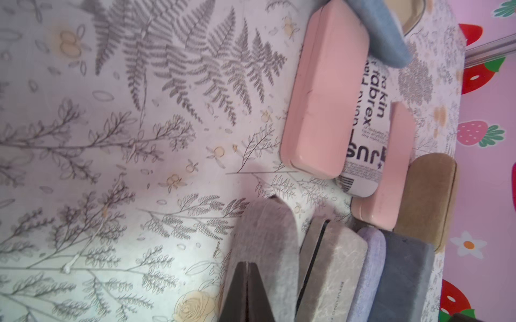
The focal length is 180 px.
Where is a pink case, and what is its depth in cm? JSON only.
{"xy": [336, 46], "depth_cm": 17.4}
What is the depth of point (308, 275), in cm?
18.8
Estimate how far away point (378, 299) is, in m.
0.230
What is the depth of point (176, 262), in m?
0.141
